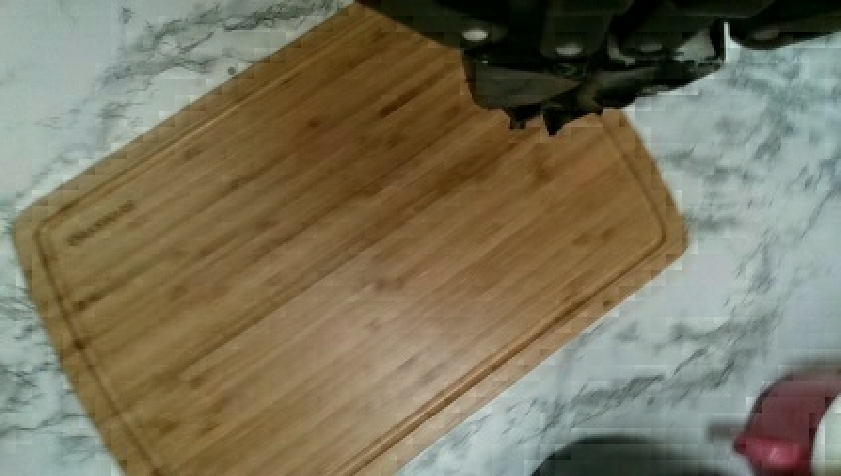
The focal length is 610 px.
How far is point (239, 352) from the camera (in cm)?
41.7
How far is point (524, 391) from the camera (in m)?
0.44
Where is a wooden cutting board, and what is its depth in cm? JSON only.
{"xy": [334, 252], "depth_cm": 43.2}
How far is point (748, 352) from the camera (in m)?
0.46
